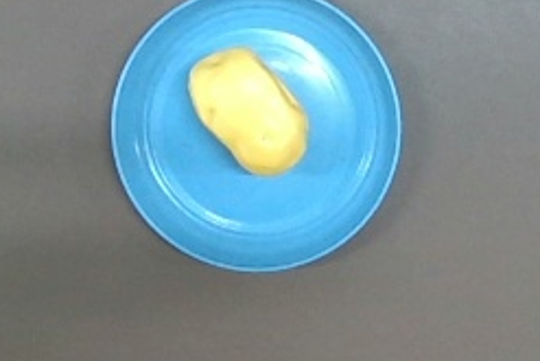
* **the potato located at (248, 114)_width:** 2.2 inches
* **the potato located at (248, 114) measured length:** 3.7 inches
